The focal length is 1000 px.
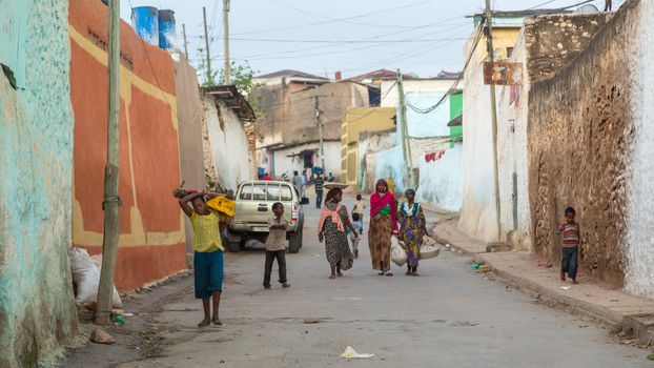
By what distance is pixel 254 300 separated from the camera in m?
14.2

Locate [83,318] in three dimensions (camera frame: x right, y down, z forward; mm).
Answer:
(-2585, 1424, 10617)

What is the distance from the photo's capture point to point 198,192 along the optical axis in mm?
11352

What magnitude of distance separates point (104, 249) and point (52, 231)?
5.28 ft

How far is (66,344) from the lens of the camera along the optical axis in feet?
29.2

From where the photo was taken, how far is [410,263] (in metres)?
18.2

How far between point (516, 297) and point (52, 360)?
26.3ft

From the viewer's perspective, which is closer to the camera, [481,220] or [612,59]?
[612,59]

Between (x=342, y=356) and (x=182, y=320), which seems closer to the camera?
(x=342, y=356)

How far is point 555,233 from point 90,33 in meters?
9.53

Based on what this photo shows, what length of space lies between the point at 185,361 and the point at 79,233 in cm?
373

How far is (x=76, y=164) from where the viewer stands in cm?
1188

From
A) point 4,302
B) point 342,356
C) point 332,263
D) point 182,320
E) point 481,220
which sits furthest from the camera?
point 481,220

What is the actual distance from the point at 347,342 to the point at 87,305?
2959mm

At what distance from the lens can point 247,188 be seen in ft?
83.8

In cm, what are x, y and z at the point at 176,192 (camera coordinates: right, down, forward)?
(-169, 10, 1121)

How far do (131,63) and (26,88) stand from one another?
25.2ft

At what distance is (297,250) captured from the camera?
25.0 m

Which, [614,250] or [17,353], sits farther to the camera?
[614,250]

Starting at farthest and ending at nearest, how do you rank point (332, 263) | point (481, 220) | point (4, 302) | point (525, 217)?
point (481, 220), point (525, 217), point (332, 263), point (4, 302)

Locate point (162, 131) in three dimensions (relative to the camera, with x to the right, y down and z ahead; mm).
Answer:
(-2955, -935, 17953)

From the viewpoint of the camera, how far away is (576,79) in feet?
54.2

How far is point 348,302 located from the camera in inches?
535
